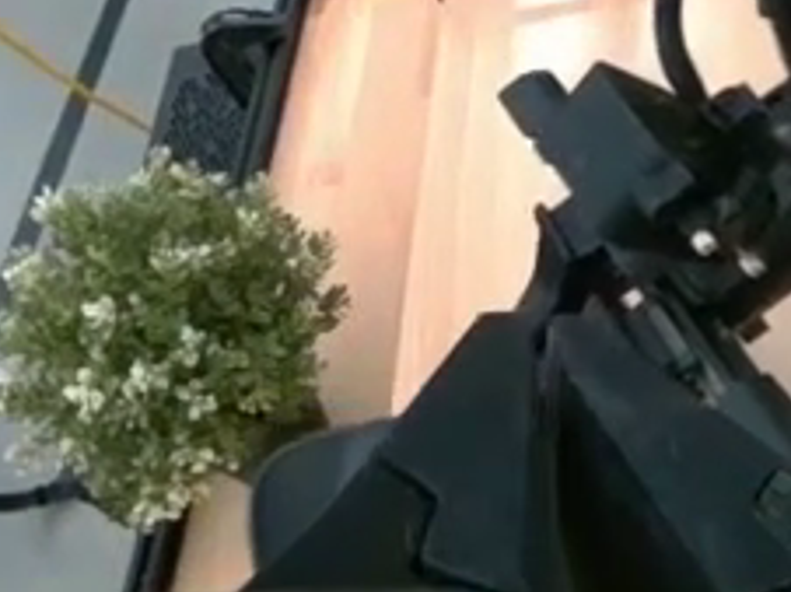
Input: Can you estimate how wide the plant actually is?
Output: 151 mm
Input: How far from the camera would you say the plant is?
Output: Roughly 528 mm.
